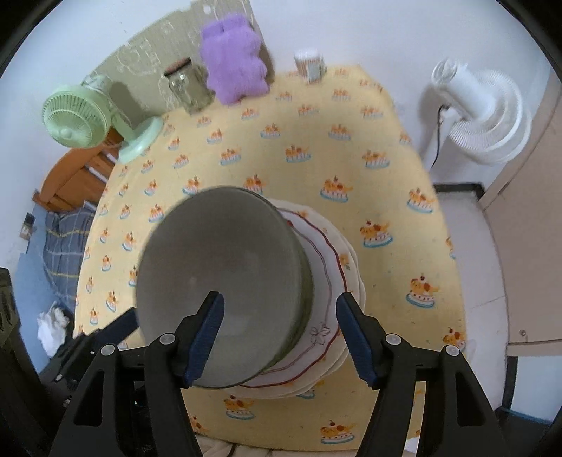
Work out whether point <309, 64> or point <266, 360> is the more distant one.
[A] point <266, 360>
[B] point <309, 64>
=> [B]
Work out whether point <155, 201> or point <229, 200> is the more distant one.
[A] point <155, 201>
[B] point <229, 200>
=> [A]
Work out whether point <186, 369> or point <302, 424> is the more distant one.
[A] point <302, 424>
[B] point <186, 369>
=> [A]
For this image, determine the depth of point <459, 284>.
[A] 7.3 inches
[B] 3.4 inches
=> [A]
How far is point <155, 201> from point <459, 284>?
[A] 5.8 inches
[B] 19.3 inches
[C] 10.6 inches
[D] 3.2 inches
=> [B]
